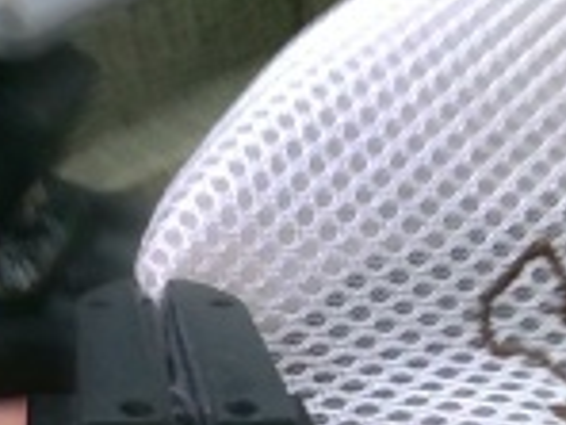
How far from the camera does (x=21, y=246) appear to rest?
161 millimetres

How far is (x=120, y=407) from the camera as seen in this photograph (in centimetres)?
7.6

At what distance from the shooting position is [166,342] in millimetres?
93

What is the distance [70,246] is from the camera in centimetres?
17.3

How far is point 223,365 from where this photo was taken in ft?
0.278

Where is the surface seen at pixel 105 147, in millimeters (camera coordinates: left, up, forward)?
(129, 48, 602)

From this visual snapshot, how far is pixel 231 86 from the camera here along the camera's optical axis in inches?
25.50

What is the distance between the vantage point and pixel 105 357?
0.085m

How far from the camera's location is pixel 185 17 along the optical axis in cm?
60.8

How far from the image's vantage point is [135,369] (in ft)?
0.274
